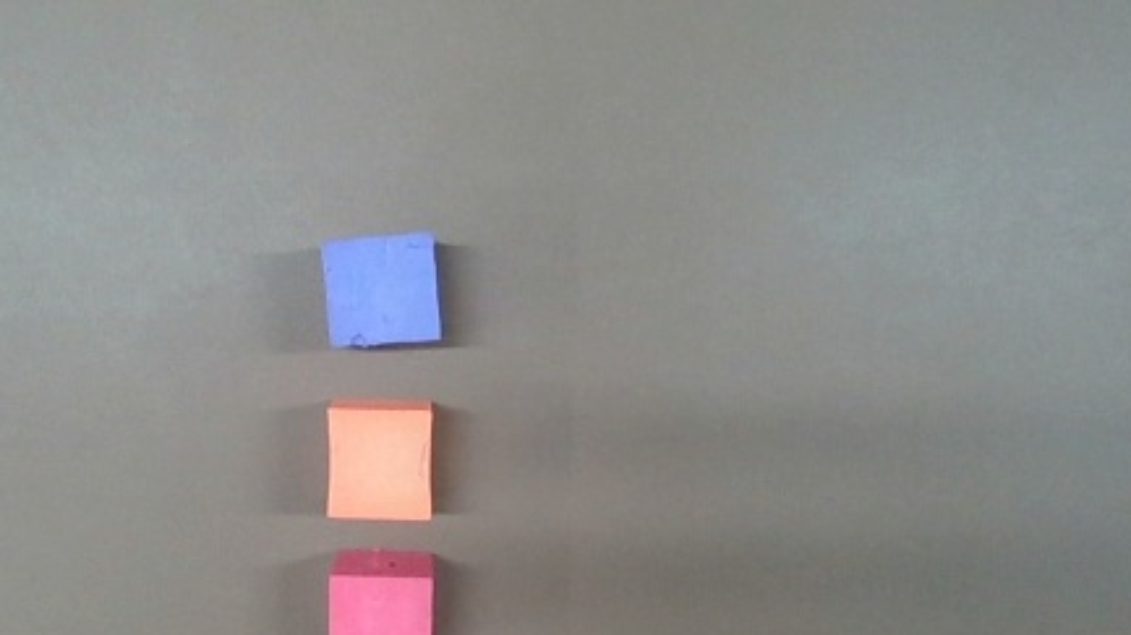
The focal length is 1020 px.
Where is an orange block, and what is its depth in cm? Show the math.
Pixel: (380, 440)
Endpoints: (380, 401), (380, 518)
Size in pixels = 518 − 401 = 117 px
Physical size ≈ 6.8 cm
Depth = focal length × physical size ÷ size in pixels = 1020 × 6.8 ÷ 117 = 59.3 cm
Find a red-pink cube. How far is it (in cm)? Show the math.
Pixel: (380, 586)
Endpoints: (330, 611), (432, 611)
Size in pixels = 432 − 330 = 102 px
Physical size ≈ 5.9 cm
Depth = focal length × physical size ÷ size in pixels = 1020 × 5.9 ÷ 102 = 59.0 cm
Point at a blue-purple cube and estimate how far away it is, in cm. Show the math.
Pixel: (380, 278)
Endpoints: (327, 294), (437, 286)
Size in pixels = √((437 − 327)² + (294 − 286)²) = 110 px
Physical size ≈ 6.0 cm
Depth = focal length × physical size ÷ size in pixels = 1020 × 6.0 ÷ 110 = 55.6 cm
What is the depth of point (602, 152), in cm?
60.5
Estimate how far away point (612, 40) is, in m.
0.595
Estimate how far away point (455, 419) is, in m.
0.631
